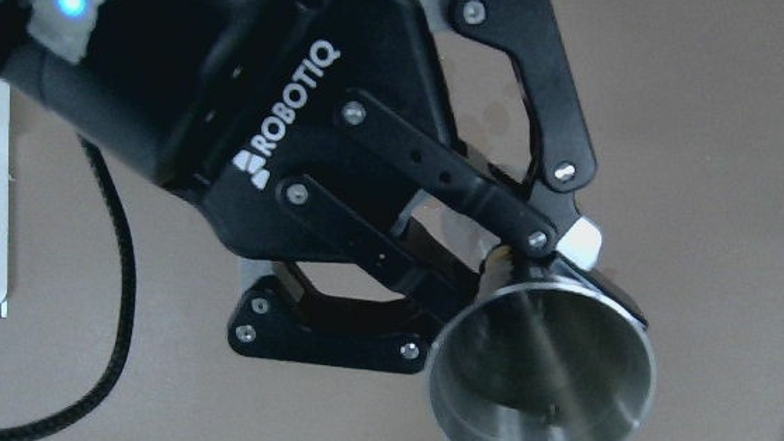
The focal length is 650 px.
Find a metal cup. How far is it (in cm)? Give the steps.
Location: (540, 374)
Endpoints: (454, 320), (629, 433)
Apparent size = sqrt((629 - 454)^2 + (433 - 320)^2) = 208 px
Real size: about 5.1 cm
Distance from the camera = focal length * real size / apparent size = 650 * 5.1 / 208 = 15.9 cm
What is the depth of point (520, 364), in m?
0.18
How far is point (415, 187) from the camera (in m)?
0.18
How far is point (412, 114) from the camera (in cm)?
16.9
